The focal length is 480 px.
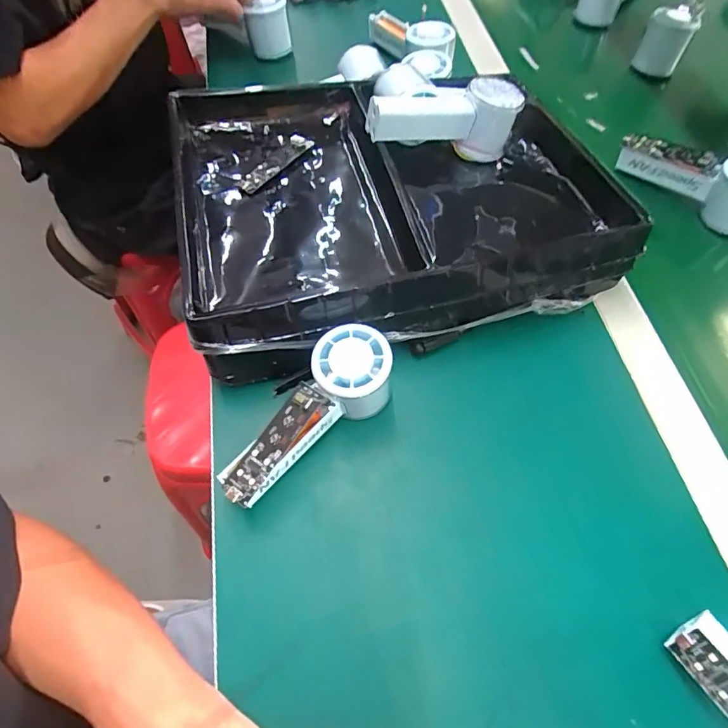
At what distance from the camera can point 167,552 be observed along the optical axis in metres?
1.112

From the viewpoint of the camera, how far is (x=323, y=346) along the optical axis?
1.162ft

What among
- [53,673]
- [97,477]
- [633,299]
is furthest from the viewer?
[97,477]

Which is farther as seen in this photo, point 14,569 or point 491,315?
point 491,315

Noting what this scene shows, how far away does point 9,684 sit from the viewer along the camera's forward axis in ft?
0.952

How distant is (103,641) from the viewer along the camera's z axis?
0.292 metres

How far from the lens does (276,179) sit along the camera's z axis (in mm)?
460

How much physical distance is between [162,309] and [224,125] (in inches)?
21.10

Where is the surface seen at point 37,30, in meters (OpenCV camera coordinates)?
(-0.378, -0.385, 0.558)

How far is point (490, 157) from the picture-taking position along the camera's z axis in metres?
0.491

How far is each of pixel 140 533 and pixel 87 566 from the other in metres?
0.878

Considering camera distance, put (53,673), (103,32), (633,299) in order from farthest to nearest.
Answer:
(103,32)
(633,299)
(53,673)

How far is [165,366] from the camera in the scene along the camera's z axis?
77.2 cm

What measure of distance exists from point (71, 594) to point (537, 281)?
40.4cm

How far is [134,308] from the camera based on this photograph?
94.3 centimetres

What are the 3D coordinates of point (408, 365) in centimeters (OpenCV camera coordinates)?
(3.7, 0.1, 40.4)

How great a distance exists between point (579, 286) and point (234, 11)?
1.749 ft

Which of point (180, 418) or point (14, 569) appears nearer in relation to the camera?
point (14, 569)

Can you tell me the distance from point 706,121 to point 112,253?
93.7cm

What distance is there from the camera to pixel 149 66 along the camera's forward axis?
2.108 feet

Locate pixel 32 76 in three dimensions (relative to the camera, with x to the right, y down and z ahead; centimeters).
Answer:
(-39.2, -34.0, 57.1)

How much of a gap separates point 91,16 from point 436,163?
0.490 meters
